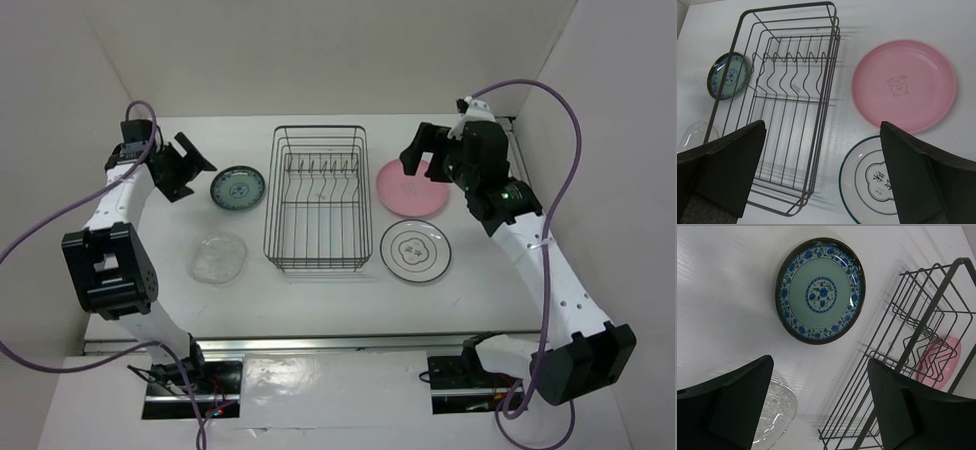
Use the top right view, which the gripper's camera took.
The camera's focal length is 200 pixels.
<question>What is the lateral distance, with direction, from the gripper tips to the pink plate near 903,86, in mm?</question>
<answer>right by 159 mm</answer>
<question>What distance along the pointing axis separates the jaws from the pink plate near 903,86, in mm?</question>
<answer>212 mm</answer>
<question>sideways offset the white plate near 872,178 vs gripper
(in mm)</question>
<answer>right by 89 mm</answer>
<question>Is the gripper to the left of the rack near 786,6 in the image? Yes or no?</question>
<answer>no</answer>
